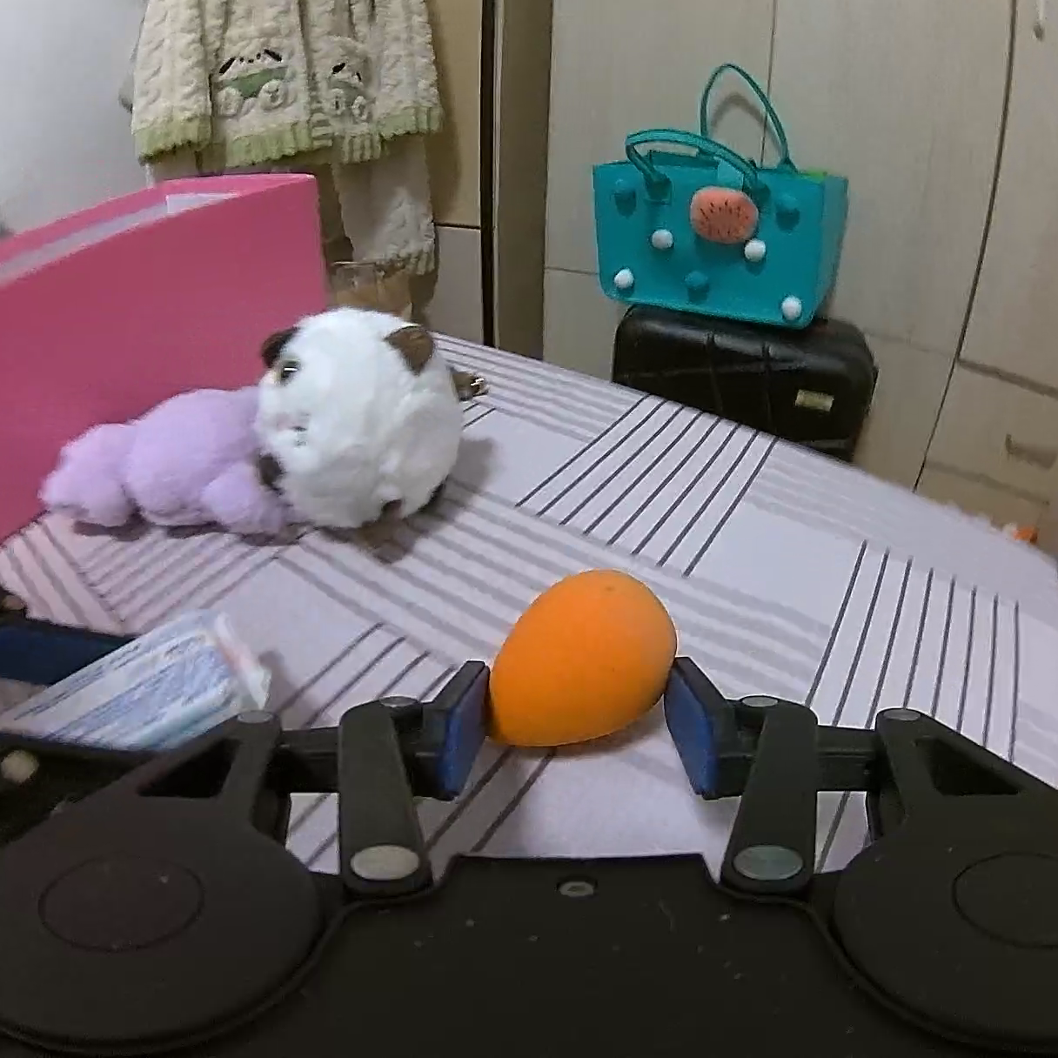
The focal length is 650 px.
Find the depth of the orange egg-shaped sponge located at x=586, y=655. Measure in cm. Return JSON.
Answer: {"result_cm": 13.9}
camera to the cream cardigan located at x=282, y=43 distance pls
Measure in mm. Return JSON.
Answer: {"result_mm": 718}
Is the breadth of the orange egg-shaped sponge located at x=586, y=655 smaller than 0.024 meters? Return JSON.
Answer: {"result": false}
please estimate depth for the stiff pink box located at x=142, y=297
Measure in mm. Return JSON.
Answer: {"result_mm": 237}
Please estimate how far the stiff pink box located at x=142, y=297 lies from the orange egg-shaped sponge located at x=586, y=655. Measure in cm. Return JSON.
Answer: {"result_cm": 26.1}
